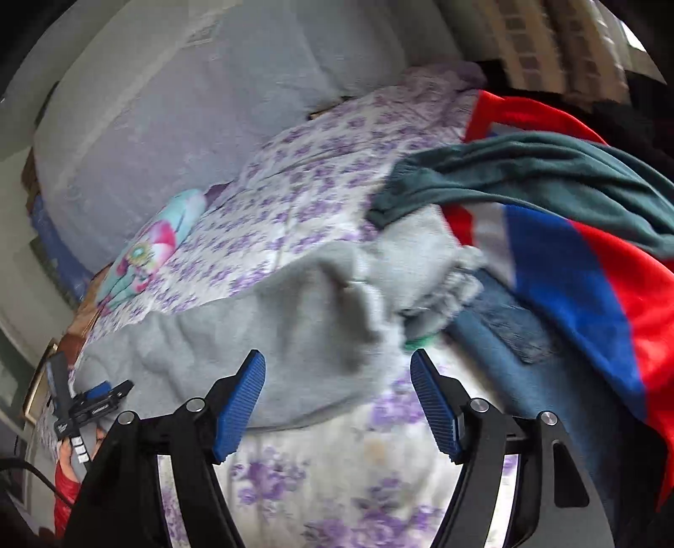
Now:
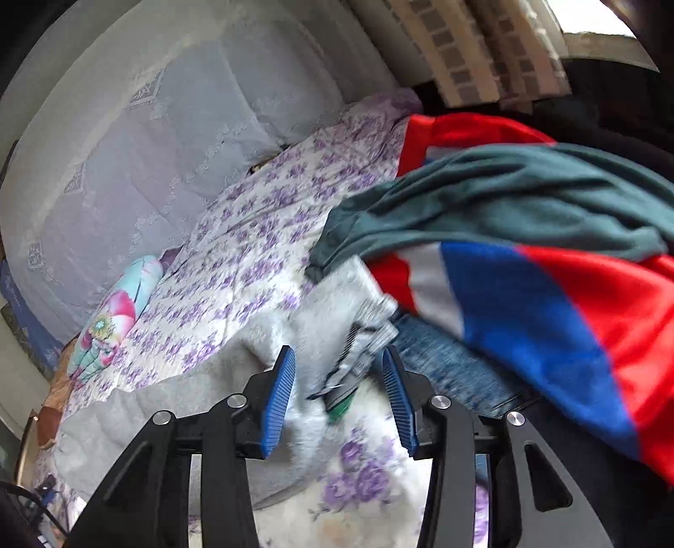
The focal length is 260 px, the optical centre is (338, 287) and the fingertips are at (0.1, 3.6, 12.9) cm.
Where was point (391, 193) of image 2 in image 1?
[459, 155]
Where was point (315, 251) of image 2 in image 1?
[378, 197]
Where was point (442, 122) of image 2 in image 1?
[507, 102]
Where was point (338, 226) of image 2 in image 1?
[405, 177]
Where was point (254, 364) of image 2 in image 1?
[331, 285]
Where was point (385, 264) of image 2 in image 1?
[452, 214]
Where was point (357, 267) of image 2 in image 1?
[437, 211]
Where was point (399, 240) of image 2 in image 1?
[468, 196]
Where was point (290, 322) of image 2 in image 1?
[368, 249]
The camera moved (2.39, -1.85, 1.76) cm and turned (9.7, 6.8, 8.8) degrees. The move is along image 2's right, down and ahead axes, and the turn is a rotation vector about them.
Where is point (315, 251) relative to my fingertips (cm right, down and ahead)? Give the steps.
In image 1: (378, 197)
Lens distortion: small
Corrected for the turn = (378, 197) rotated by (-9.7, -6.8, -8.8) degrees = (336, 242)
Parallax in x = 336 - 315 = 21 px
Pixels from centre = 336 - 338 = -2 px
Depth = (focal length * move right - pixels from centre * move ahead) / parallax = (260 * 2.39 - (-2) * 1.76) / 21 = (621.4 - (-3.52)) / 21 = 624.92 / 21 = 29.8 cm
Right of the camera = (x - centre x) * depth / focal length = (315 - 338) * 29.8 / 260 = -2.6 cm
Down from the camera = (y - centre y) * depth / focal length = (251 - 287) * 29.8 / 260 = -4.1 cm
From the fingertips = (right, down, depth) - fingertips = (-2.6, -4.1, 29.8) - (0.1, 3.6, 12.9) = (-2.7, -7.7, 16.9) cm
If I closed now, would that point be between the fingertips? no
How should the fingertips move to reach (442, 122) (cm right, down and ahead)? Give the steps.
In image 1: (507, 102)
Lens distortion: too large to triangulate
Estimated depth ~ 22.9 cm
Right of the camera ~ 11.5 cm
Down from the camera ~ -18.2 cm
From the fingertips = (right, down, depth) - fingertips = (11.5, -18.2, 22.9) - (0.1, 3.6, 12.9) = (11.4, -21.8, 10.0) cm
If I closed now, would that point be between the fingertips? no
